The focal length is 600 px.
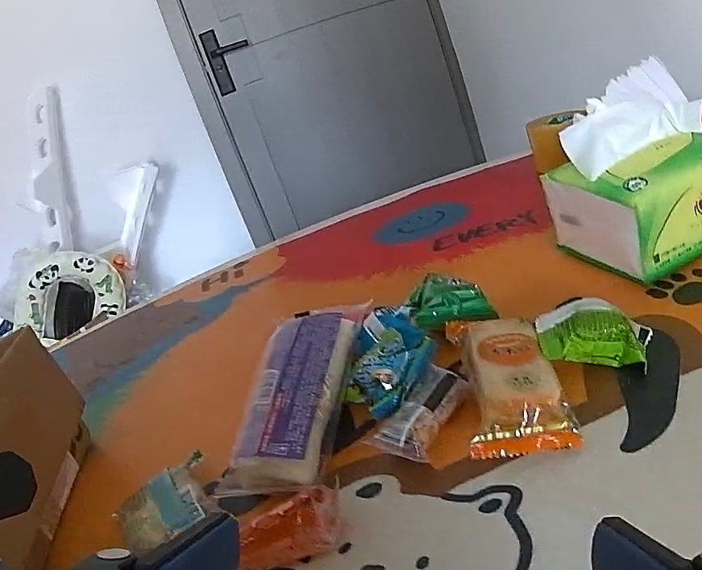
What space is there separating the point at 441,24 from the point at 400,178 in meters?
0.566

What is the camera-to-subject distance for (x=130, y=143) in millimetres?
1894

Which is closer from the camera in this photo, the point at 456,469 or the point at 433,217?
the point at 456,469

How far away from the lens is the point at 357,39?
191.5 cm

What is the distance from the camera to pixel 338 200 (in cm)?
208.8

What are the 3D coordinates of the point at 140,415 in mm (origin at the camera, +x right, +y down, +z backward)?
(-158, 92, -425)

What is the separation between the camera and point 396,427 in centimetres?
26.9

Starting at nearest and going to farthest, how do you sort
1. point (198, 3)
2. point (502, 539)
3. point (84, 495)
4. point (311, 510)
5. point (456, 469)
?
point (502, 539) < point (311, 510) < point (456, 469) < point (84, 495) < point (198, 3)

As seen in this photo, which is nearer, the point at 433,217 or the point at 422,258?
the point at 422,258

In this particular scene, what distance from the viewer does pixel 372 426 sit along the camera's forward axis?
309mm

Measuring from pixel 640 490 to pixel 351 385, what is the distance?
0.541 feet

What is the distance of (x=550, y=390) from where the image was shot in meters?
0.247

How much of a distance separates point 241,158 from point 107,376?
155.2 centimetres

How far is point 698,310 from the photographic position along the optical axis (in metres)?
0.299

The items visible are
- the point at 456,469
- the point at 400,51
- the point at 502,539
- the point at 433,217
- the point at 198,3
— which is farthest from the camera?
the point at 400,51

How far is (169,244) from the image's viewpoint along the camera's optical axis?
202.6 cm

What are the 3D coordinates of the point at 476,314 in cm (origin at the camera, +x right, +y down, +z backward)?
(7.3, 1.7, -34.9)

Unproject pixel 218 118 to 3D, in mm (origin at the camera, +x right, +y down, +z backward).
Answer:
(-442, -557, -1924)

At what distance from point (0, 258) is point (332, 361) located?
2.040m

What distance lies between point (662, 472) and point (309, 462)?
0.157 m

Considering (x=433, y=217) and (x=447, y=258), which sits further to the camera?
(x=433, y=217)

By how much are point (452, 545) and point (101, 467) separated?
0.868 feet

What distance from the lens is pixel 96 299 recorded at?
5.698 feet
